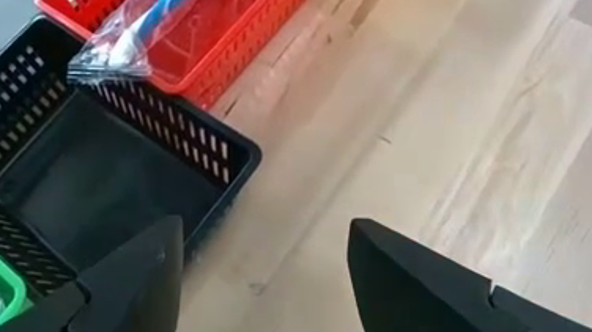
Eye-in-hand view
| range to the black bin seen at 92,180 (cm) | 28.1 |
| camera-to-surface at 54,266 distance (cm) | 24.7 |
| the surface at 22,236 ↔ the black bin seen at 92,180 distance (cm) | 4.8 |
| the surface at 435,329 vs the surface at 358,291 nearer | surface at 435,329 |
